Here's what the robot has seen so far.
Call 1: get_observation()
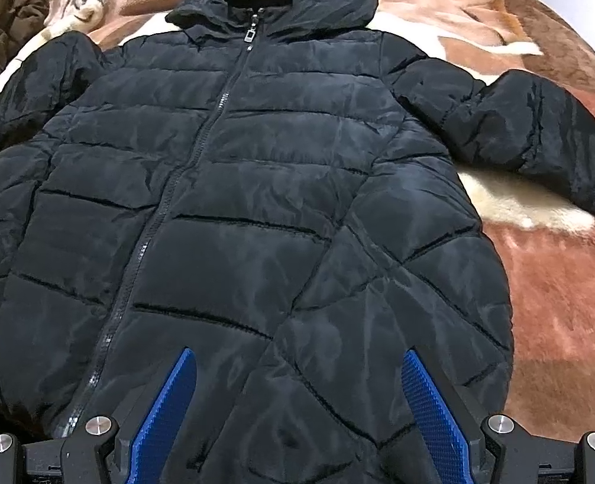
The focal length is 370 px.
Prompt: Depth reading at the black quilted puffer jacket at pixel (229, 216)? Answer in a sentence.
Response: The scene depth at the black quilted puffer jacket at pixel (229, 216) is 271 millimeters.

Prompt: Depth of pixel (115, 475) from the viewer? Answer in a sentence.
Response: From the viewpoint of this photo, pixel (115, 475) is 59 millimeters away.

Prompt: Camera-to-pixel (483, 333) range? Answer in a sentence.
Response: The camera sees pixel (483, 333) at a depth of 187 millimeters.

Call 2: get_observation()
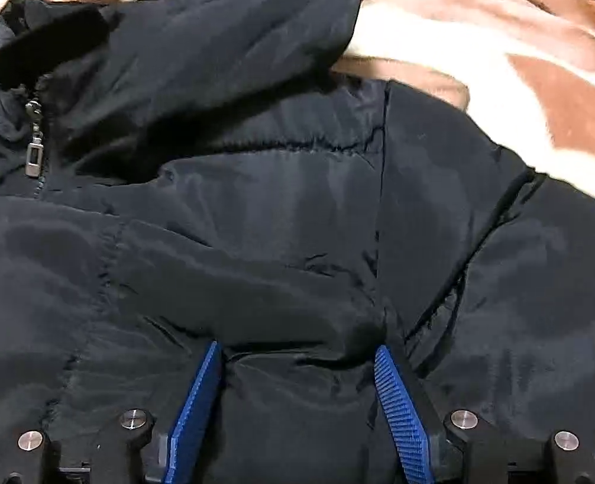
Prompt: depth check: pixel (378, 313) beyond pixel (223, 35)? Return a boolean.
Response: False

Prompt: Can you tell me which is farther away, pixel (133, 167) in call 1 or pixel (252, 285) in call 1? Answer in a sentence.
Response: Of pixel (133, 167) in call 1 and pixel (252, 285) in call 1, the one sitting further away is pixel (133, 167) in call 1.

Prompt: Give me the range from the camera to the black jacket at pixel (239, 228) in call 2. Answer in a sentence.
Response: The camera is separated from the black jacket at pixel (239, 228) in call 2 by 117 millimeters.

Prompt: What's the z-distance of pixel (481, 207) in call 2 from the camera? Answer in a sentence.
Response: The distance between the lens and pixel (481, 207) in call 2 is 110 millimeters.

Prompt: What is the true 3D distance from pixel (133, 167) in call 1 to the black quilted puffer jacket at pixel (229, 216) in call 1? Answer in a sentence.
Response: As the crow flies, pixel (133, 167) in call 1 to the black quilted puffer jacket at pixel (229, 216) in call 1 is 120 millimeters.

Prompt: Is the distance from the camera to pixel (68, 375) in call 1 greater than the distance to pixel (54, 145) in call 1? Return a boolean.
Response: False

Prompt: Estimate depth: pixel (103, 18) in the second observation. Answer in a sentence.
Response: The estimated depth of pixel (103, 18) in the second observation from the camera is 132 millimeters.

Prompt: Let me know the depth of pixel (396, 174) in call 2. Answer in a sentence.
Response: The z-distance from the camera to pixel (396, 174) in call 2 is 118 millimeters.

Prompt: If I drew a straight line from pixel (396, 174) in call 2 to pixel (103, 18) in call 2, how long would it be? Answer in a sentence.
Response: In the real scene, pixel (396, 174) in call 2 and pixel (103, 18) in call 2 are separated by 152 millimeters, point to point.

